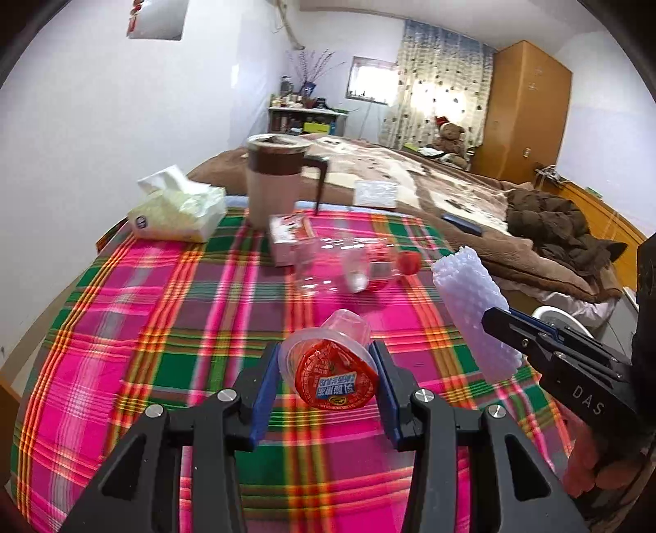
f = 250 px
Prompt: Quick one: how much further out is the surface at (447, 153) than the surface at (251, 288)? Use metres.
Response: 1.77

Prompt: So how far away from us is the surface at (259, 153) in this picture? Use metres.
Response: 0.29

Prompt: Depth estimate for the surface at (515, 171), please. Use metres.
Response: 1.47

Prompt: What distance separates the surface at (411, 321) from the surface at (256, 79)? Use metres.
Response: 2.31

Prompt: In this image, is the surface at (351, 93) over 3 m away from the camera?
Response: no

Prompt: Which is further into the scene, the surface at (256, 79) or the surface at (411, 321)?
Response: surface at (256, 79)

